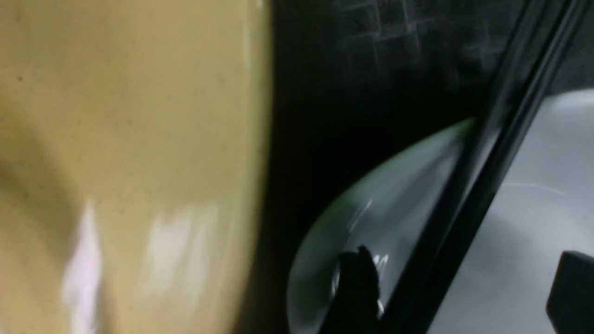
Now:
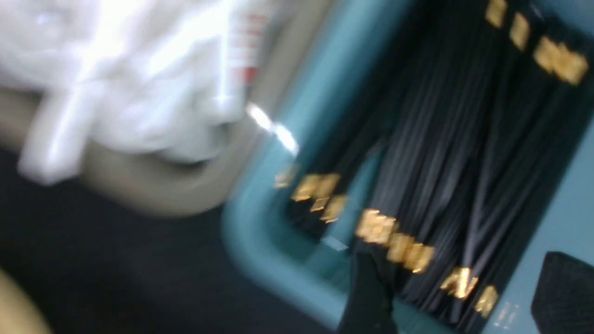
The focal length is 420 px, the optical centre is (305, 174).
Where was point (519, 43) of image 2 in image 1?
out of view
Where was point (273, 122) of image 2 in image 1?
out of view
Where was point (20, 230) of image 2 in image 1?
out of view
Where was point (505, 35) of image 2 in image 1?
out of view
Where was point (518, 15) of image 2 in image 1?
out of view
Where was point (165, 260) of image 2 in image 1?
out of view
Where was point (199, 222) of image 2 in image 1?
out of view
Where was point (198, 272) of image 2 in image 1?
out of view
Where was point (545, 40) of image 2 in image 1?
out of view
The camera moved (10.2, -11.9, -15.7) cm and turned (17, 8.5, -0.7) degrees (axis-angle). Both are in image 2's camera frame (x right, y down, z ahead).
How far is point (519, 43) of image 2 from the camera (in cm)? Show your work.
Match in image 1: out of view, so can't triangulate
Estimated depth ≈ 31.9 cm
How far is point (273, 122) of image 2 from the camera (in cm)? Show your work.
Match in image 1: out of view, so can't triangulate
Estimated depth ≈ 23.1 cm
